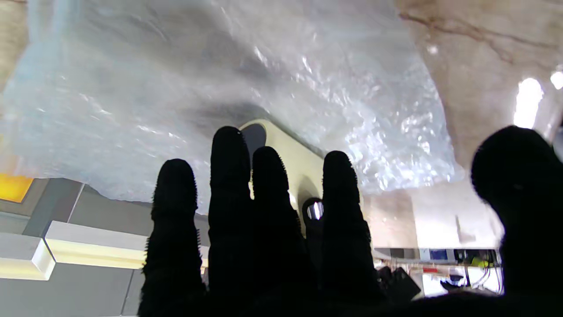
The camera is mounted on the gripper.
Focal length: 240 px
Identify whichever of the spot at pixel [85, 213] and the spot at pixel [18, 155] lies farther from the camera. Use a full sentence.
Given the spot at pixel [85, 213] and the spot at pixel [18, 155], the farther one from the lens is the spot at pixel [85, 213].

